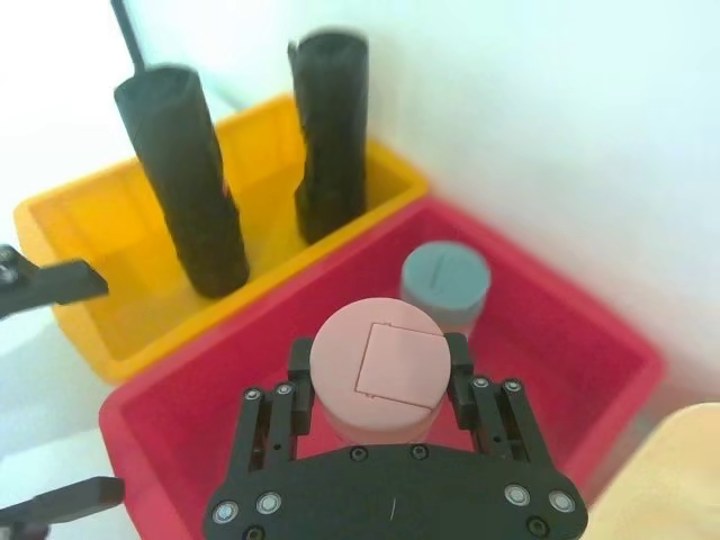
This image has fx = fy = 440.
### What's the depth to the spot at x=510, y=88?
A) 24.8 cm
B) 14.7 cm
A

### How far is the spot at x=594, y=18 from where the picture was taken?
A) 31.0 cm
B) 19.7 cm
B

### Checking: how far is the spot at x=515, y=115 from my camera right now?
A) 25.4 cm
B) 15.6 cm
A

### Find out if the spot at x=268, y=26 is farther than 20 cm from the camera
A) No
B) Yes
B

